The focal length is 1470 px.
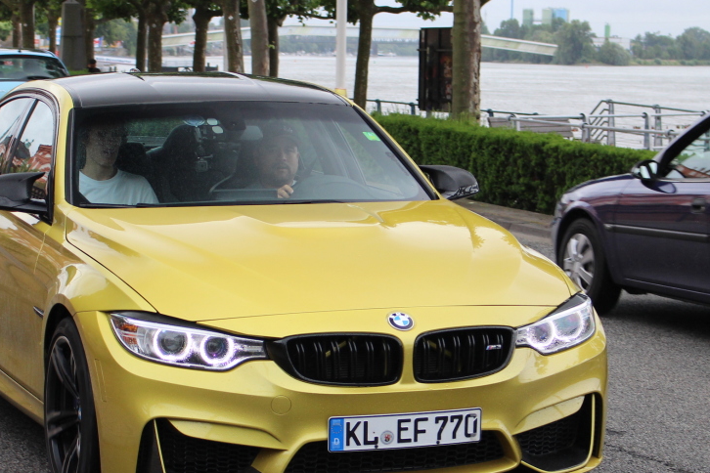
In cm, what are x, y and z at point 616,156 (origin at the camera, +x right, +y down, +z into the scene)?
(280, -85, 1577)

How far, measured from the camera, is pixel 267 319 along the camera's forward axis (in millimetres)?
4627

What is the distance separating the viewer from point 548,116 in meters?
34.5

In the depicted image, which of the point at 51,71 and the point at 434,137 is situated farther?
the point at 51,71

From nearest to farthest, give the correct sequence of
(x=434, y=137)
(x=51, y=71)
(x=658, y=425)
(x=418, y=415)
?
(x=418, y=415) → (x=658, y=425) → (x=434, y=137) → (x=51, y=71)

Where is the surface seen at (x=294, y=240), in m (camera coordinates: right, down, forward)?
(-0.21, 0.02, 5.24)

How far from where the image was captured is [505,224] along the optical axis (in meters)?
15.9

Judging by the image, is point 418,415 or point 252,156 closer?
point 418,415

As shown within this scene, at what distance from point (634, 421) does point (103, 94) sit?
109 inches

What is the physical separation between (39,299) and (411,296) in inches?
57.7

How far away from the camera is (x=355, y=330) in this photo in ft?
15.0

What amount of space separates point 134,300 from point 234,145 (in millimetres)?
1435

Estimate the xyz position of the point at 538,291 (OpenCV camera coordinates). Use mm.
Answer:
(638, 192, 5114)

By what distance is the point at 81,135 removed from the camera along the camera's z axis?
598 cm

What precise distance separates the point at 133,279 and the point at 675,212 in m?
5.08

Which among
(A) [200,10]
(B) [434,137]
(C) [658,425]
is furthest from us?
(A) [200,10]

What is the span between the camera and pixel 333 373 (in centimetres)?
460

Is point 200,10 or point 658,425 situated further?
point 200,10

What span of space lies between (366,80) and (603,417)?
141ft

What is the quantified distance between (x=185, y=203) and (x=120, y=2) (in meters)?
38.7

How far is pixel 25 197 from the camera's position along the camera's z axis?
573 centimetres

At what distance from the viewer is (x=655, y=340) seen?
29.5ft

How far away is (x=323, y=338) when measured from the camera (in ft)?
15.1
